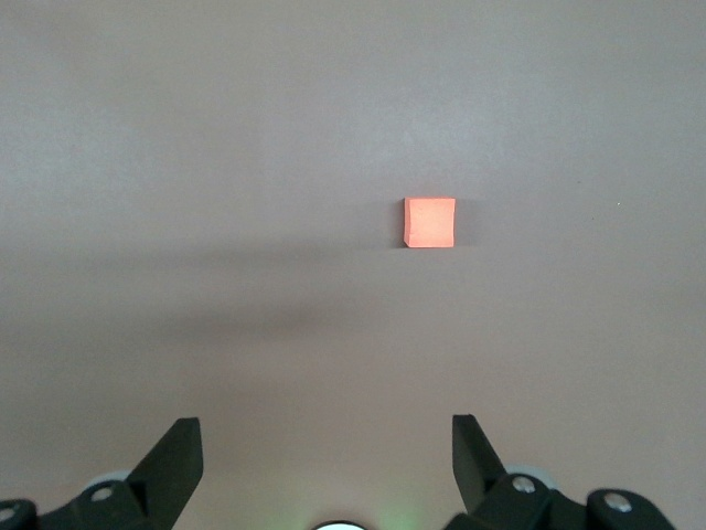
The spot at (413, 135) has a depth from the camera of 57.9 cm.
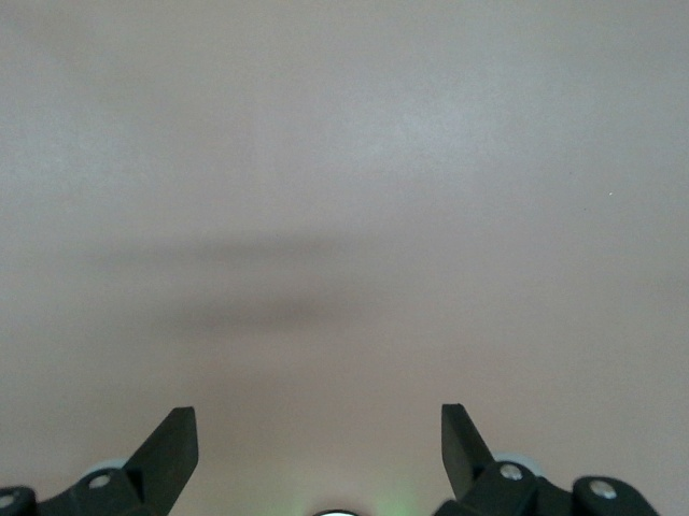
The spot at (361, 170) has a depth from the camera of 58.5 cm.
